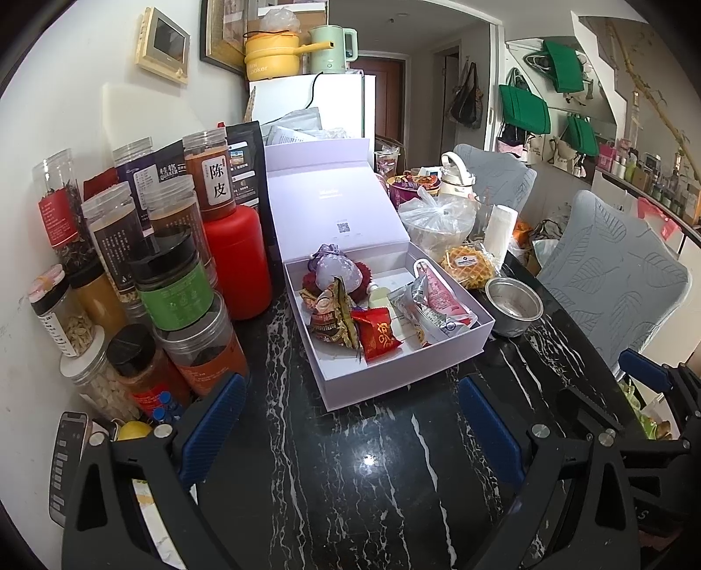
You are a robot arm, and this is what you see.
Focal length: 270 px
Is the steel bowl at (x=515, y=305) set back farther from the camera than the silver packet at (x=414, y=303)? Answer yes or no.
Yes
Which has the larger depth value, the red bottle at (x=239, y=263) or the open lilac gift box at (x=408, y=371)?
The red bottle
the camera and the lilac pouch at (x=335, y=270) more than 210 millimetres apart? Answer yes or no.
Yes
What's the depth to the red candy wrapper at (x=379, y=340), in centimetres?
Roughly 31.9 centimetres
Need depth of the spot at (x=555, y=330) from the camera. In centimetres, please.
Roughly 35.8 centimetres
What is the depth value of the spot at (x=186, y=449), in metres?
Roughly 0.061 metres
